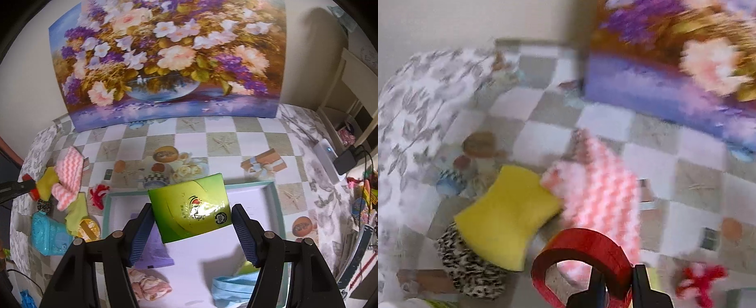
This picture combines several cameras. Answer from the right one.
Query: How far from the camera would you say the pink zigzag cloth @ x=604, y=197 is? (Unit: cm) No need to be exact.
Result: Approx. 25 cm
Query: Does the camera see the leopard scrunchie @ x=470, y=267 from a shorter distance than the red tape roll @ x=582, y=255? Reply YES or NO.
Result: NO
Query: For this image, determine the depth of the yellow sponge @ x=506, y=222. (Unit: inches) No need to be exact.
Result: Approx. 8 in
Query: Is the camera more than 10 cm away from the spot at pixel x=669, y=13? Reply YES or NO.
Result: YES
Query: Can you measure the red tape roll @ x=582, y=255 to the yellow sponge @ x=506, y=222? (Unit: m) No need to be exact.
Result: Approx. 0.13 m
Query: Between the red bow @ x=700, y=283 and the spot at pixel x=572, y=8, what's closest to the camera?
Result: The red bow @ x=700, y=283
